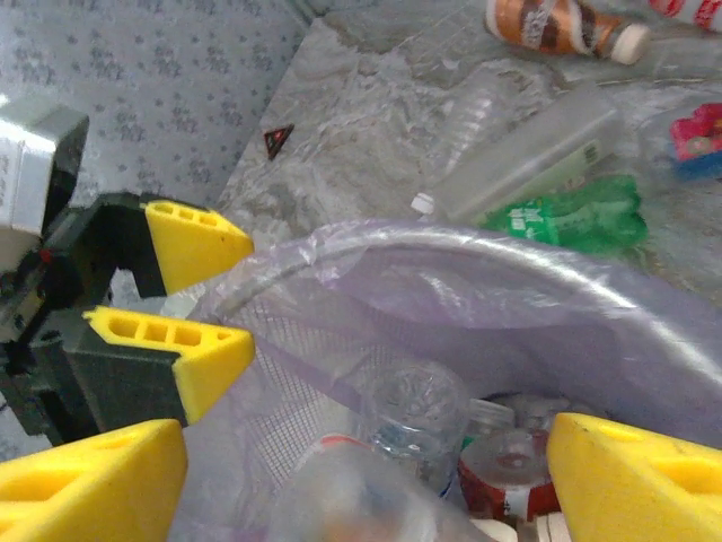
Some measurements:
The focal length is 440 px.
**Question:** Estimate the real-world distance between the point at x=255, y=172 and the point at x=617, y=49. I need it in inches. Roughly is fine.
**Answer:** 20in

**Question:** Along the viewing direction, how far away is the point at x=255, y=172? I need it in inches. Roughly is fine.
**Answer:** 28in

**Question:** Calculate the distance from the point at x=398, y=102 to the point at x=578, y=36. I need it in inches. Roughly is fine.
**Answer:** 9in

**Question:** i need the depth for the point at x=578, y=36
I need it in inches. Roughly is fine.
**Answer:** 17in

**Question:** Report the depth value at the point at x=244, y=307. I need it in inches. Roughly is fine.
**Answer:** 8in

